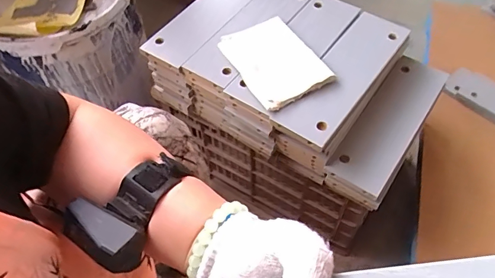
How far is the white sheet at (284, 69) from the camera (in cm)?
58.9
